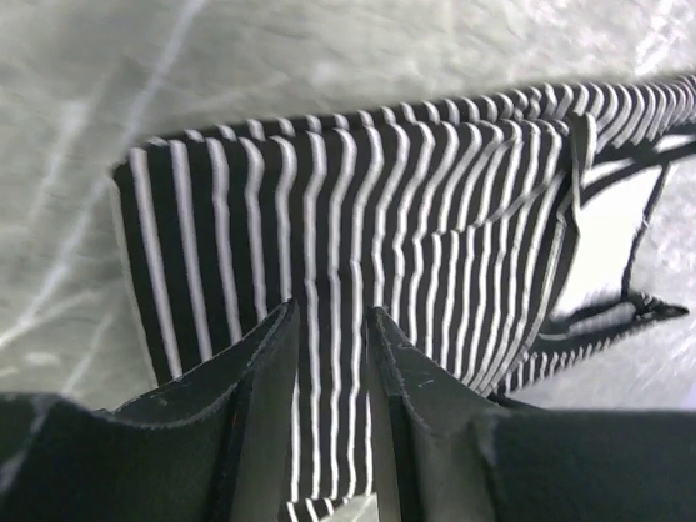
(1) Need the farther of pixel (537,8) and pixel (56,497) from the camera.
[A] pixel (56,497)
[B] pixel (537,8)
Solution: B
(2) How far away from the viewer does pixel (228,121) sit?
[A] 11 in
[B] 6 in
[C] 3 in
Solution: B
(3) camera to pixel (457,115) longer than camera to pixel (344,84)?
[A] Yes
[B] No
Solution: A
(4) At what distance from the camera does pixel (103,336) appear?
[A] 12 in
[B] 2 in
[C] 6 in
[D] 3 in
Solution: C
(5) What's the distance from my viewpoint to pixel (345,69)?
[A] 6 in
[B] 14 in
[C] 9 in
[D] 4 in
Solution: A
(6) Find the real distance, not the image one, between pixel (345,69) and pixel (537,8).
[A] 4 in
[B] 3 in
Solution: A
